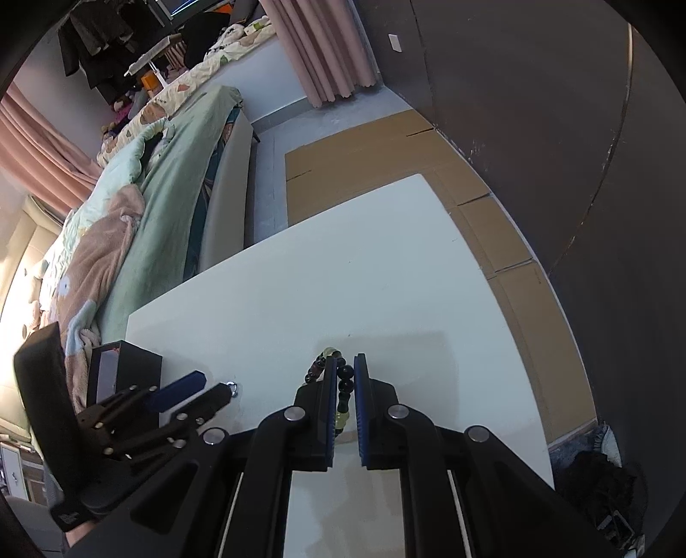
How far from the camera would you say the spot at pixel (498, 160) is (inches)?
23.0 inches
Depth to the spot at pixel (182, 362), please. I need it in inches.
9.2 inches
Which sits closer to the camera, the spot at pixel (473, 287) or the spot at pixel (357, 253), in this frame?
the spot at pixel (473, 287)
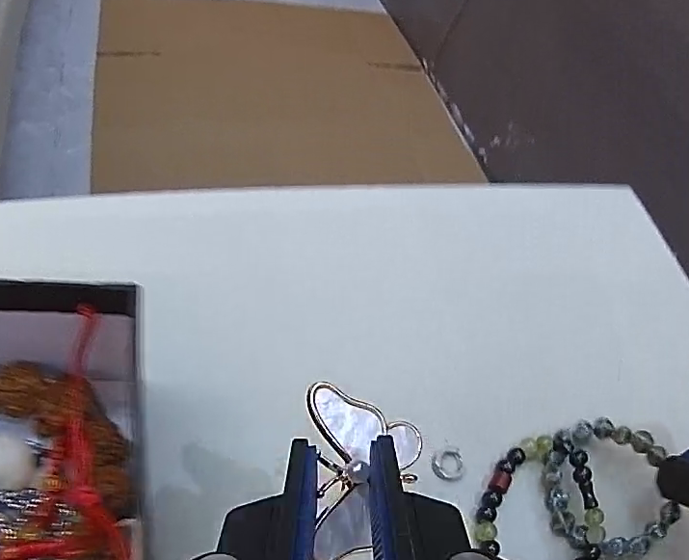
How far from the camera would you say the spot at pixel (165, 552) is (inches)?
6.7 inches
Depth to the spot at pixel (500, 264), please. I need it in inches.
11.6 inches
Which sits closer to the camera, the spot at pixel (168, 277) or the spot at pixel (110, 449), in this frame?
the spot at pixel (110, 449)
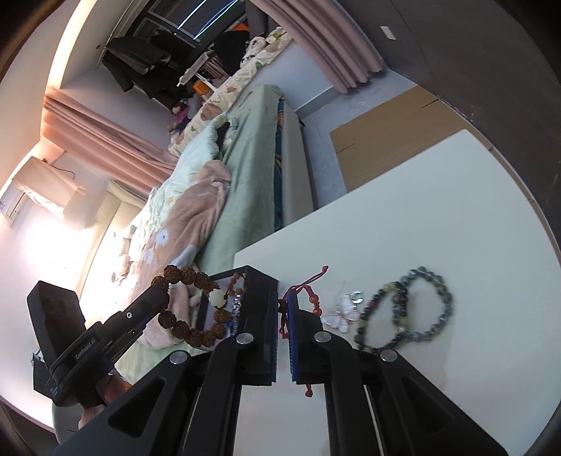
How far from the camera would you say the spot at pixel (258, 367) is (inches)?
2.8 inches
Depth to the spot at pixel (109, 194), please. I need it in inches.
75.2 inches
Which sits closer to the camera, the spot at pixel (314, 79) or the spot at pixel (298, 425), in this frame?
the spot at pixel (298, 425)
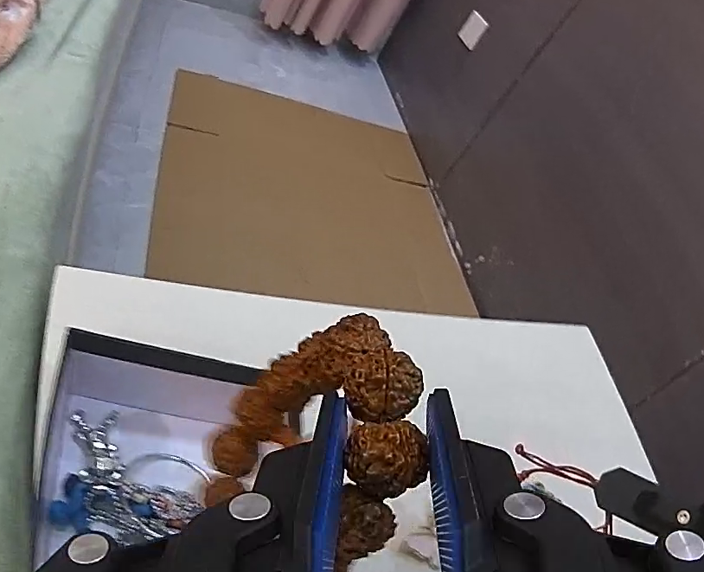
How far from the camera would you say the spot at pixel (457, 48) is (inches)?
53.3 inches
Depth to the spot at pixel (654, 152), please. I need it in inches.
31.1 inches
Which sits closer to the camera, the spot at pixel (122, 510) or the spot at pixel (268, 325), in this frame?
the spot at pixel (122, 510)
